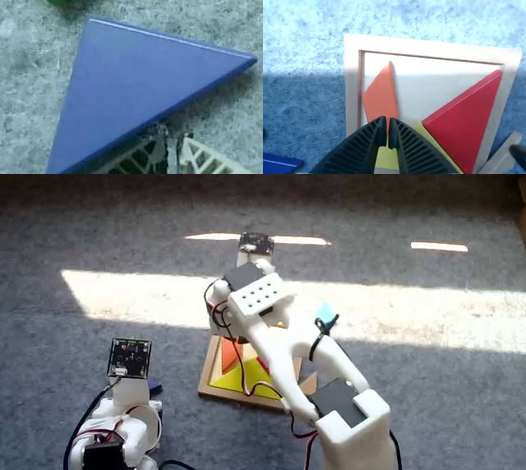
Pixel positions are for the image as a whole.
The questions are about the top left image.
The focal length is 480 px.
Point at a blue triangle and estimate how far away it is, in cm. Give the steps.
Pixel: (142, 89)
Opposite edges: (88, 19), (153, 124)
Apparent span = √((153 - 88)² + (124 - 19)²) = 123 px
Real span ≈ 3.3 cm
Depth = focal length × real span / apparent span = 480 × 3.3 / 123 = 12.9 cm
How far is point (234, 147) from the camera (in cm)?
13.3
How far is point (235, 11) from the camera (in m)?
0.14
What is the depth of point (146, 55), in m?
0.13
